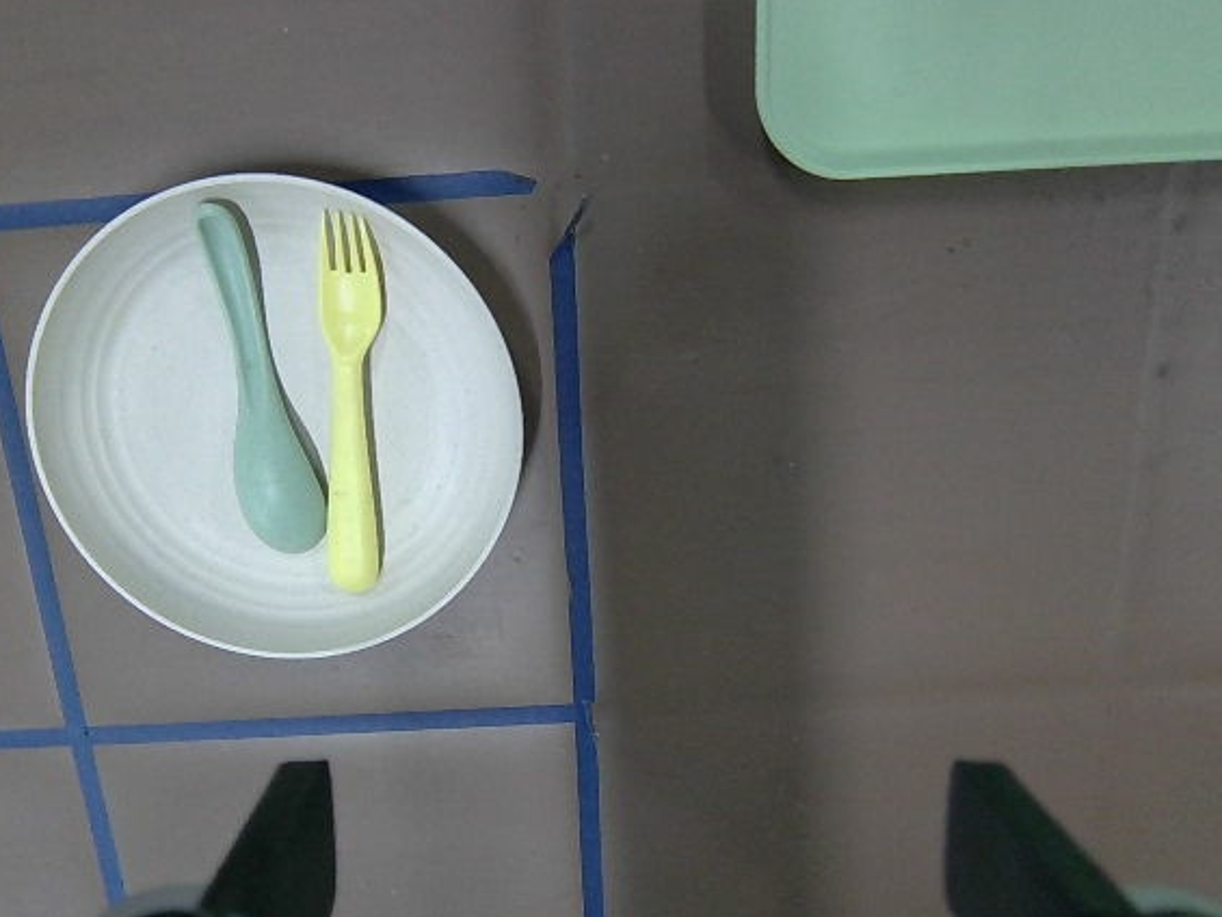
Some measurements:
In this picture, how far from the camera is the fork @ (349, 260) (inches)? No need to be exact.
16 inches.

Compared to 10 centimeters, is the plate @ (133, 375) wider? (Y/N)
Y.

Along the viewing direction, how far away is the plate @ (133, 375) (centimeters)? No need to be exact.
43 centimeters.

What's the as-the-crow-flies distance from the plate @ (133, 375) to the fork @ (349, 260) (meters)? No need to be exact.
0.11 meters.

